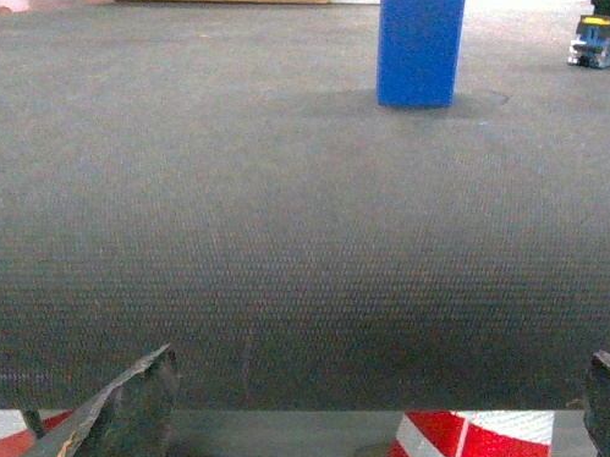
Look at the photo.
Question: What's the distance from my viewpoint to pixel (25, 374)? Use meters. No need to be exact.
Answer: ~0.18 meters

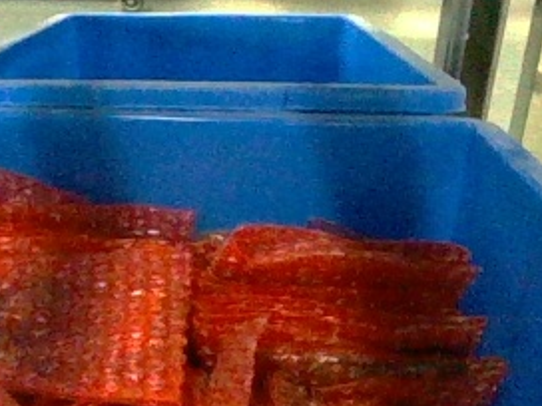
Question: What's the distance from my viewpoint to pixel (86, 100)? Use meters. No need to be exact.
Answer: ~0.50 meters

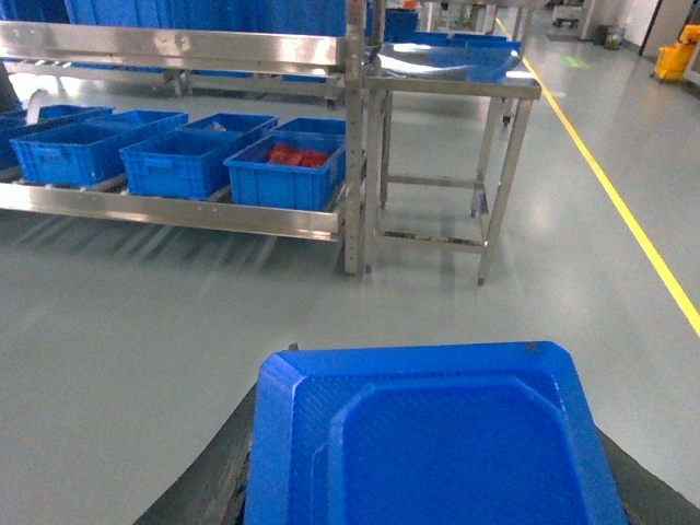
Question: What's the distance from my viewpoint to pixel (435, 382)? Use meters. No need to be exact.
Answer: ~0.06 meters

